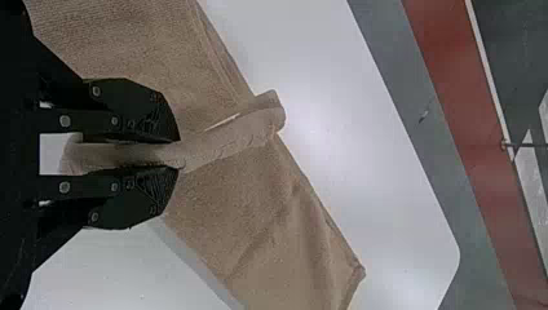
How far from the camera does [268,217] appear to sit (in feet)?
1.117

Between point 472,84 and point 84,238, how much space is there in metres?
2.899

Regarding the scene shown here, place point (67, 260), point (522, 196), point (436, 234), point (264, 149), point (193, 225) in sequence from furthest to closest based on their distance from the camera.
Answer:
point (522, 196) → point (436, 234) → point (264, 149) → point (193, 225) → point (67, 260)

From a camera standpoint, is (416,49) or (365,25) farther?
(416,49)

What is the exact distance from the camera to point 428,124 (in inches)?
79.59

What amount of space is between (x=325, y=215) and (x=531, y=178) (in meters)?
3.920

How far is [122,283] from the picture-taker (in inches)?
10.33

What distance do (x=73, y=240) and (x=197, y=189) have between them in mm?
115

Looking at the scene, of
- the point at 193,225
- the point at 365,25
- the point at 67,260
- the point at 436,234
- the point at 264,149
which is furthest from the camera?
the point at 365,25

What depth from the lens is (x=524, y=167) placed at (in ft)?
9.802

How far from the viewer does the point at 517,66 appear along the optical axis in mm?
2866

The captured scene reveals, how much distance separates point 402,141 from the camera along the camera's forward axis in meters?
0.497

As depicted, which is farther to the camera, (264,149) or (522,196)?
(522,196)

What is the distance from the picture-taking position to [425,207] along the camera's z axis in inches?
21.45

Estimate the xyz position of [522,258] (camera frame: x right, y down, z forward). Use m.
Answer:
(2.709, 1.147, 3.024)

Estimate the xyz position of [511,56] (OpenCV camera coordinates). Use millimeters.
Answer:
(2371, -979, 2773)

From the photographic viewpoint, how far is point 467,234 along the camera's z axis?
2.374 metres

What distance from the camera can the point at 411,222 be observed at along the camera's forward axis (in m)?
0.522

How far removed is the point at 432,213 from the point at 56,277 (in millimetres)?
598

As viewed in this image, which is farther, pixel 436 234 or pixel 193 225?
pixel 436 234

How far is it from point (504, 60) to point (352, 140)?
323.9 centimetres

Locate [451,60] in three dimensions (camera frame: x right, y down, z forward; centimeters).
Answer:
(139.2, -73.7, 217.5)

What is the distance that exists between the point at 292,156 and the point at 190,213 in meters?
0.146
